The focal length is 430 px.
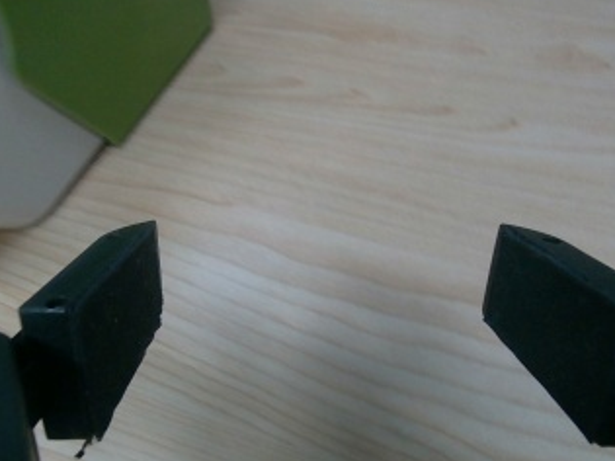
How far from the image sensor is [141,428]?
14.3 centimetres

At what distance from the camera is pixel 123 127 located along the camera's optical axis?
0.714 ft

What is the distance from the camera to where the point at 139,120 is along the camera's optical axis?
0.228 meters

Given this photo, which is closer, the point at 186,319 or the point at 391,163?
the point at 186,319

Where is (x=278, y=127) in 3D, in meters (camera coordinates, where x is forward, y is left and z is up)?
(0.226, 0.016, 0.055)

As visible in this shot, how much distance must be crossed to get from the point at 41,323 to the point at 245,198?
143mm

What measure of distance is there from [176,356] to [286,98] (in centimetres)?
15.2

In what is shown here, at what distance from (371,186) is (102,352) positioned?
0.506ft

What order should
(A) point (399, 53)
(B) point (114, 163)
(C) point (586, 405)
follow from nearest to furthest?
(C) point (586, 405) → (B) point (114, 163) → (A) point (399, 53)

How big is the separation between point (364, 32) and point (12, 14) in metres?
0.200

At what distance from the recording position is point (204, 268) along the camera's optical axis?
0.177 metres

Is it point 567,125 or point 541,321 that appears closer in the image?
point 541,321

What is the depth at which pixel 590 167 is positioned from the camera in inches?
8.17

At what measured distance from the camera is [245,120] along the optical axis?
229 mm

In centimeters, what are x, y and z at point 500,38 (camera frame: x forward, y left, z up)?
(26.8, -11.9, 11.9)

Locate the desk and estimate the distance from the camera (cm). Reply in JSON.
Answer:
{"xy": [375, 131], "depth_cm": 22.3}

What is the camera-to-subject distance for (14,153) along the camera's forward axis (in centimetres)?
16.6

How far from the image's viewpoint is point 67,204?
0.198m
